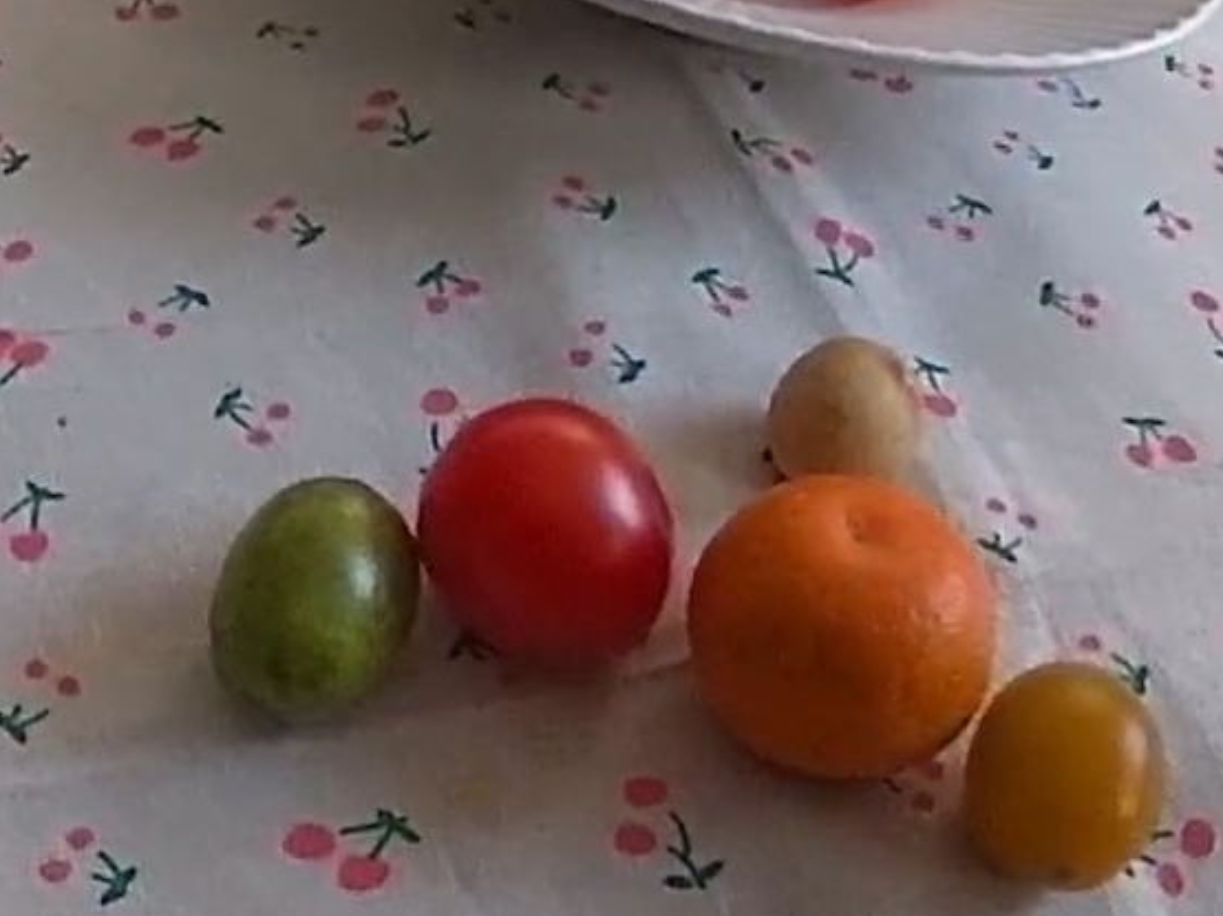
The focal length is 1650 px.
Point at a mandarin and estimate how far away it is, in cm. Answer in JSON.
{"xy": [842, 625], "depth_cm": 20.8}
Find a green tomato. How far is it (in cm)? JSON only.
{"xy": [316, 597], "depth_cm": 22.2}
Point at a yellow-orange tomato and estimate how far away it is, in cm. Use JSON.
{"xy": [1067, 773], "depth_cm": 20.8}
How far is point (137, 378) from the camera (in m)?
0.278
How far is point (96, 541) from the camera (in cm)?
25.6
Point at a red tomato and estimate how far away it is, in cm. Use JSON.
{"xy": [548, 530], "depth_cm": 22.4}
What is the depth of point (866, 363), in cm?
25.0
